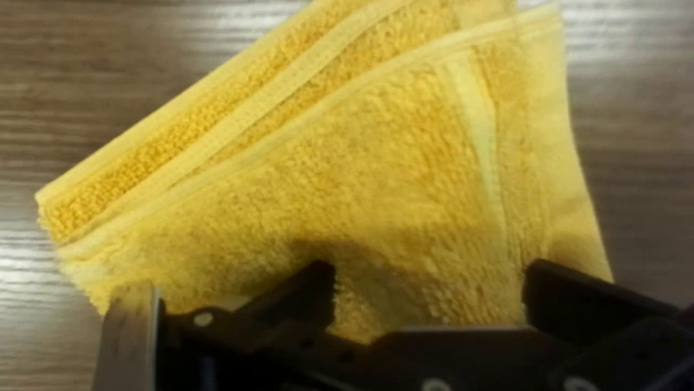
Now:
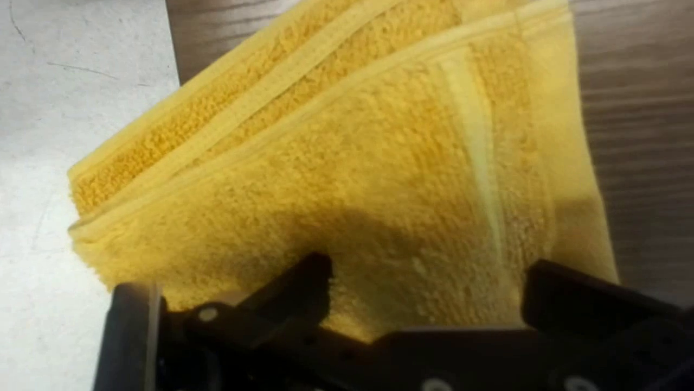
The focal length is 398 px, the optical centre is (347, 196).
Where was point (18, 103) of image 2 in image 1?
out of view
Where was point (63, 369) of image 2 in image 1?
out of view
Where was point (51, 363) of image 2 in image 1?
out of view
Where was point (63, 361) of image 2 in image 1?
out of view
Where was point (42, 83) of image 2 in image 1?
out of view
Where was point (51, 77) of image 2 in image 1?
out of view
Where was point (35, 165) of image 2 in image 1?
out of view
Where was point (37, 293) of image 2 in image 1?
out of view
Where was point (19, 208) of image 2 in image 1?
out of view
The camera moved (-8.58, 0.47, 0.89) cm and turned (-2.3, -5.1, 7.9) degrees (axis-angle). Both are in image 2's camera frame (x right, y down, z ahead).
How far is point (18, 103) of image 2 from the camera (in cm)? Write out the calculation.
Match in image 1: out of view, so can't triangulate
Estimated depth ≈ 79.6 cm
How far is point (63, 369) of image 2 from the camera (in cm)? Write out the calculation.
Match in image 1: out of view, so can't triangulate
Estimated depth ≈ 91.8 cm
